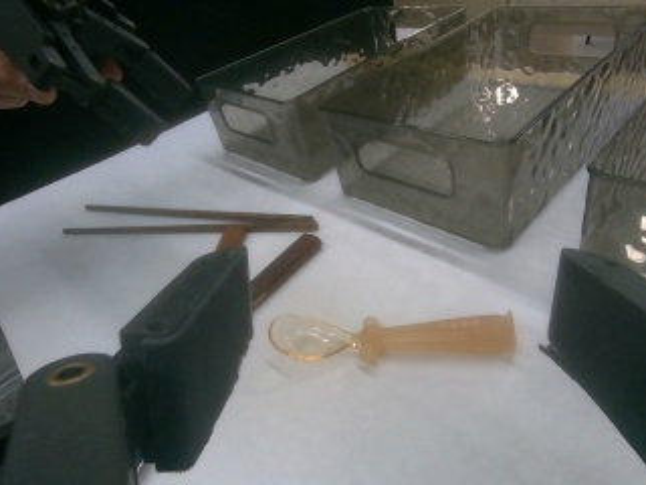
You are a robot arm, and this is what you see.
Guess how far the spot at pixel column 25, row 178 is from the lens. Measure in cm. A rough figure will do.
Roughly 101 cm from the viewpoint.
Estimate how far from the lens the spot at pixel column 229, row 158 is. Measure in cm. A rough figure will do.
Looks like 47 cm.
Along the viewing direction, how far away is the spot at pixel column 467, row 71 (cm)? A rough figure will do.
Approximately 44 cm.
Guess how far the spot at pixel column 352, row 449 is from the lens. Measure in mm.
Roughly 200 mm.
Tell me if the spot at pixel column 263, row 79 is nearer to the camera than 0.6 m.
yep
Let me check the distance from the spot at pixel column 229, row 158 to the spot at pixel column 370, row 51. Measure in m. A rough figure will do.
roughly 0.26 m
